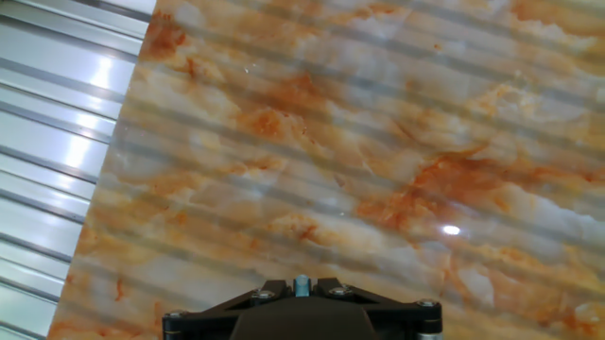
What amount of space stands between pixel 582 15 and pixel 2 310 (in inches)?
23.81

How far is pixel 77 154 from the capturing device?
406 millimetres

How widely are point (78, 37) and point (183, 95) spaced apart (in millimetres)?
116

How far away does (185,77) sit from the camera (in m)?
0.400

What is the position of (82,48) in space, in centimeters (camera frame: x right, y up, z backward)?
(-21.2, 12.1, -40.6)

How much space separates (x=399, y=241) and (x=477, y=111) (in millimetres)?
136

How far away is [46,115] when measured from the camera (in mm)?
408

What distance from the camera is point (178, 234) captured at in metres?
0.399

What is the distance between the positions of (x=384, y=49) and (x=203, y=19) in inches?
6.67

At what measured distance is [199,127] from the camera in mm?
399

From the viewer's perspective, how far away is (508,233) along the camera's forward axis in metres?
0.383

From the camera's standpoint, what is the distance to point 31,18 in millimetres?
409

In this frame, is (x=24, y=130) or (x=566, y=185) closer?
(x=566, y=185)

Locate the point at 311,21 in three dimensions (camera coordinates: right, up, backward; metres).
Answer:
(0.005, 0.142, -0.393)

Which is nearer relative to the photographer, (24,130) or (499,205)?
(499,205)

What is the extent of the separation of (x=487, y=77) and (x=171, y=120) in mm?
291

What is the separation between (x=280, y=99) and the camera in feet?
1.295

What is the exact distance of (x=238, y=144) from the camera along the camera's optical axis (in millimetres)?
397

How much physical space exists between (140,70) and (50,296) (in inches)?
9.08

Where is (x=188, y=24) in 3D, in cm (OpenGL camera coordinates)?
(-11.0, 14.2, -39.9)
